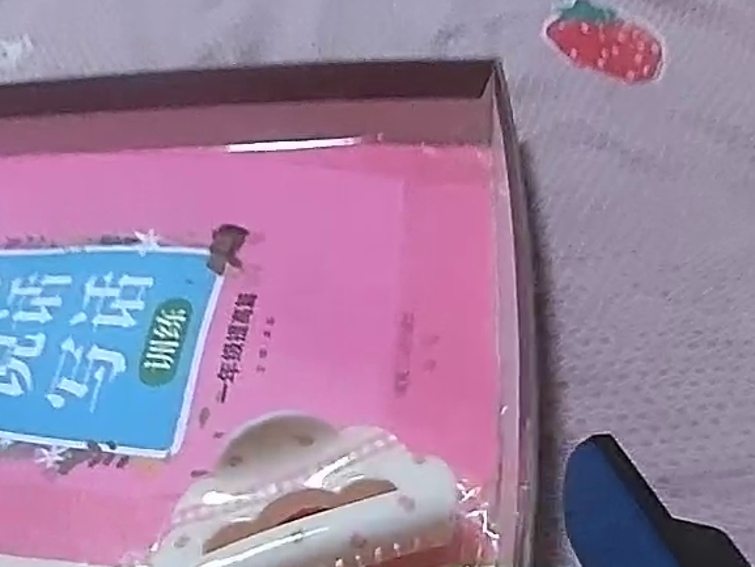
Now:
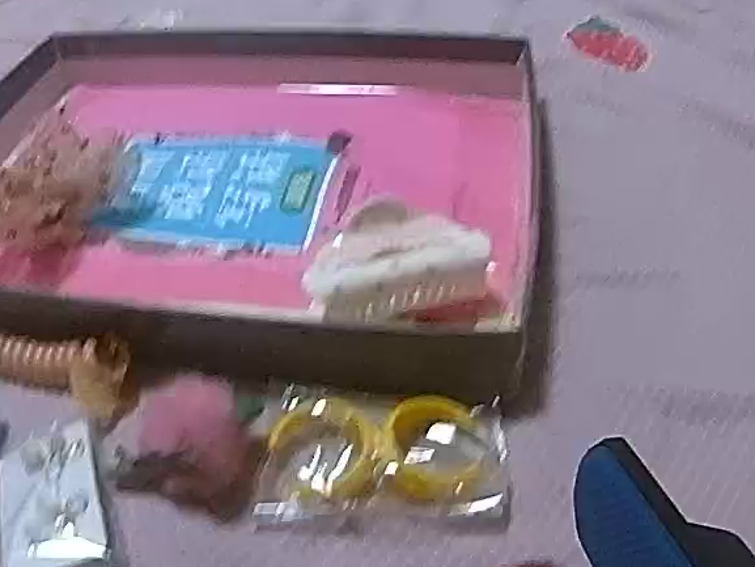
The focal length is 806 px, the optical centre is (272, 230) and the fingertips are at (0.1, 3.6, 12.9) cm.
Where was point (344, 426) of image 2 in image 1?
out of view
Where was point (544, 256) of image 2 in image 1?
[542, 435]
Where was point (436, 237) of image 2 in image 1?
[365, 474]
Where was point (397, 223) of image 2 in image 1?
[302, 447]
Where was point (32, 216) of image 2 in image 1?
out of view
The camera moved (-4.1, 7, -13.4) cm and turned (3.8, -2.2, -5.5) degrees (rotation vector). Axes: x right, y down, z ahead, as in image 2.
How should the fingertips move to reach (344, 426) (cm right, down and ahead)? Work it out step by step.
Match in image 1: out of view, so can't triangulate
Estimated depth ~ 27.1 cm
Right of the camera = (x - centre x) * depth / focal length = (344 - 272) * 27.1 / 806 = 2.4 cm
Down from the camera = (y - centre y) * depth / focal length = (426 - 230) * 27.1 / 806 = 6.6 cm
From the fingertips = (right, down, depth) - fingertips = (2.4, 6.6, 27.1) - (0.1, 3.6, 12.9) = (2.3, 3.0, 14.2) cm
Between the fingers? no
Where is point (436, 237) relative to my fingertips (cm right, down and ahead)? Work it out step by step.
Match in image 1: (365, 474)
Lens distortion: small
Without the rotation = (365, 474) rotated by (-3.8, 2.2, 5.5) degrees = (372, 544)
Parallax in y = 544 - 237 = 307 px
Pixels from centre = 544 - 230 = 314 px
Depth = (focal length * move down - pixels from centre * move ahead) / parallax = (806 * 7 - 314 * (-13.4)) / 307 = (5642 - (-4207.6)) / 307 = 9849.6 / 307 = 32.1 cm
Right of the camera = (x - centre x) * depth / focal length = (436 - 272) * 32.1 / 806 = 6.5 cm
Down from the camera = (y - centre y) * depth / focal length = (237 - 230) * 32.1 / 806 = 0.3 cm
From the fingertips = (right, down, depth) - fingertips = (6.5, 0.3, 32.1) - (0.1, 3.6, 12.9) = (6.4, -3.3, 19.2) cm
Between the fingers? no
